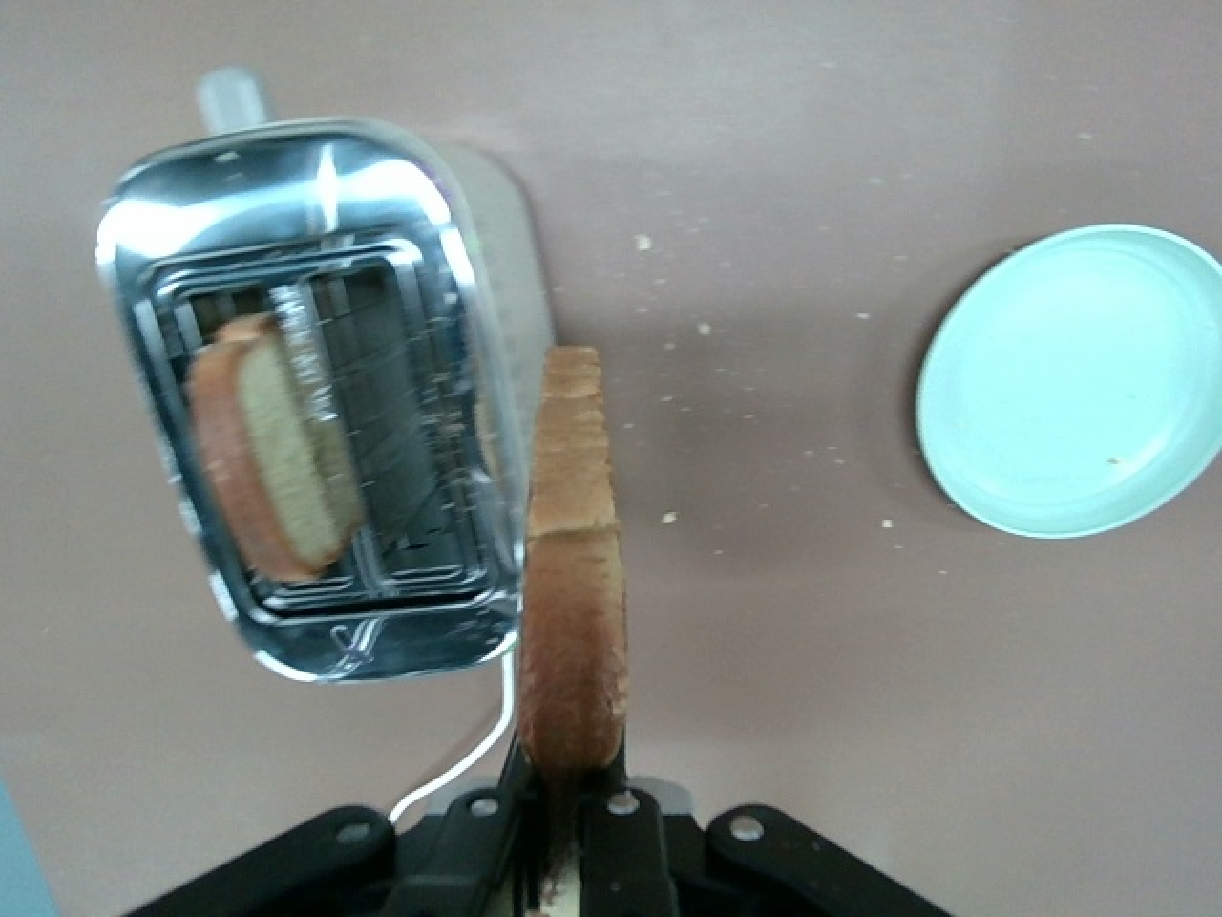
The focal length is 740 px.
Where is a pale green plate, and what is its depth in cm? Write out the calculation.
Pixel: (1079, 383)
Edge pixels: (1068, 232), (1068, 537)
Apparent size = 537 − 232 = 305 px
Actual size ≈ 19.8 cm
Distance = focal length × actual size ÷ apparent size = 740 × 19.8 ÷ 305 = 48.0 cm
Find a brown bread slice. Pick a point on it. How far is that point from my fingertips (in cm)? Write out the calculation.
Where the fingertips would meet: at (570, 746), depth ≈ 16.4 cm
Brown bread slice: at (575, 575), depth ≈ 13.6 cm
Forward = object depth − fingertip depth = 13.6 − 16.4 = -2.8 cm
Right of the fingertips ≈ 0.3 cm
Down from the fingertips ≈ -4.2 cm
Straight-line distance = √(forward² + right² + down²) = √((-2.8)² + 0.3² + (-4.2)²) = 5.1 cm
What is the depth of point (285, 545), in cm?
28.7
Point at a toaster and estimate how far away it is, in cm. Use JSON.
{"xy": [308, 191], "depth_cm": 27.9}
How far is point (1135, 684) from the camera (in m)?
0.551
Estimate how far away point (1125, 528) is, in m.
0.508
